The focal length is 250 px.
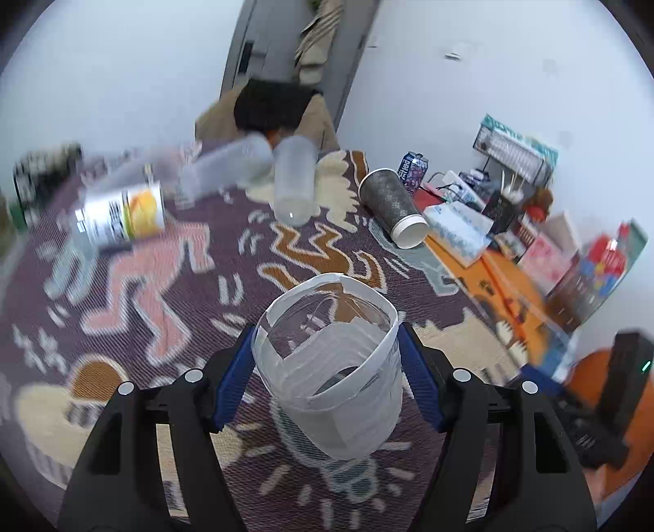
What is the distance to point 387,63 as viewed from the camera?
1141mm

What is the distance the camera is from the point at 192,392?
0.205ft

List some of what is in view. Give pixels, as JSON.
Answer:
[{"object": "clear cup", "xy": [327, 368]}]

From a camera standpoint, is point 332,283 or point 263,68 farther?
point 263,68

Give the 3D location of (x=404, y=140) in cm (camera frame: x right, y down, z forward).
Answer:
(40.4, -63.9, 116.9)

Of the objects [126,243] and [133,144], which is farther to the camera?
[133,144]

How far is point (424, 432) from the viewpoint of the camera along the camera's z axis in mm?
181

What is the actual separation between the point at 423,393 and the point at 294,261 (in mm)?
247

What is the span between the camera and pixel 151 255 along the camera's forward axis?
0.792 ft

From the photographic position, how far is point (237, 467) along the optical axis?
12.6 centimetres

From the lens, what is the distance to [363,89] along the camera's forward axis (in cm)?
139.0

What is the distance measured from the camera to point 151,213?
0.23 metres

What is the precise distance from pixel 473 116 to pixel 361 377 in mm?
1120

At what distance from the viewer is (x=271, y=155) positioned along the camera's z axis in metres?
0.40

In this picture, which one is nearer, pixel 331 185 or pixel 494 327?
pixel 494 327

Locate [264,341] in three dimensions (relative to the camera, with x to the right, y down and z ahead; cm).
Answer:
(-2.6, 3.2, 9.7)

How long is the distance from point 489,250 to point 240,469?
63.8cm

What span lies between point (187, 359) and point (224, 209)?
0.23 m
